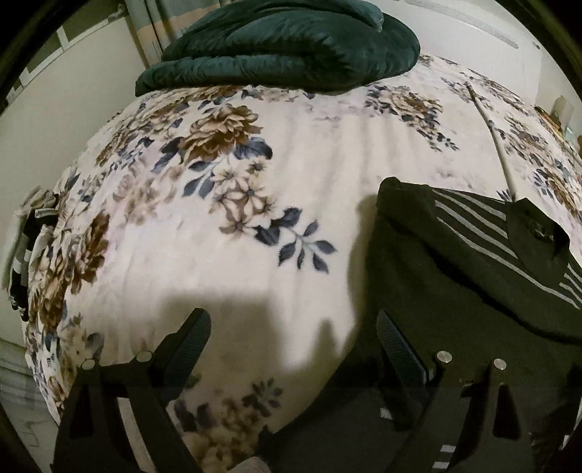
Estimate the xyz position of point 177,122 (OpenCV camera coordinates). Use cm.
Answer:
(-22.6, -24.5, 34.8)

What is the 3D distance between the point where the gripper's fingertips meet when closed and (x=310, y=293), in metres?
0.053

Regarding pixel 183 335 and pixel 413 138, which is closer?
pixel 183 335

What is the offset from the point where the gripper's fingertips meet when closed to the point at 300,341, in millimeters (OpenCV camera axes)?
(6, 39, 34)

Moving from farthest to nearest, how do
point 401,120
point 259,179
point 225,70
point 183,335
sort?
point 225,70, point 401,120, point 259,179, point 183,335

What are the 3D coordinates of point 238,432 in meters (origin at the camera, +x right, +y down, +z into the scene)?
(-0.044, 0.150, 0.131)

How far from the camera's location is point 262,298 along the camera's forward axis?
18.4 cm

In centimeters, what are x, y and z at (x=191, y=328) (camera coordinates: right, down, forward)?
(-4.4, 3.6, 8.7)

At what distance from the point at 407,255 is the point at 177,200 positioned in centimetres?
25.8

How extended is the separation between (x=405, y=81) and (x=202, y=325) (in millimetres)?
607

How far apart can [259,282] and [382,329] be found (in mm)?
116

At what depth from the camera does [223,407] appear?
142 millimetres

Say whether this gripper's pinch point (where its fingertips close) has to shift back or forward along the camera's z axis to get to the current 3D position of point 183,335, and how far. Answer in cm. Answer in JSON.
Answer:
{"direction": "back", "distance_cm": 5.0}

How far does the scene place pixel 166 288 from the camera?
0.195 meters

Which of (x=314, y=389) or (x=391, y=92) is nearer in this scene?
(x=314, y=389)

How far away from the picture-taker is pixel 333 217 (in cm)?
21.3

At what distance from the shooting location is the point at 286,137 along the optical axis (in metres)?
0.279

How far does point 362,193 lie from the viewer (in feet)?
0.734

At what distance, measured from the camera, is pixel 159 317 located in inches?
7.17

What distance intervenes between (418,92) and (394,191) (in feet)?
1.231

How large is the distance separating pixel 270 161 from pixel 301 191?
6.4 cm

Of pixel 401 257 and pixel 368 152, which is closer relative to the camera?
pixel 401 257

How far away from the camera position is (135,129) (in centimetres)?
37.9

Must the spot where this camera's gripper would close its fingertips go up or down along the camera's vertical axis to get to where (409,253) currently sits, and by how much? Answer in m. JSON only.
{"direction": "up", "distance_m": 0.029}

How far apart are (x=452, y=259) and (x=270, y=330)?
0.159 meters

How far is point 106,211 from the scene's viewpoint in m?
0.261

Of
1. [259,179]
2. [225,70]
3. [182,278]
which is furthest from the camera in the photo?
[225,70]
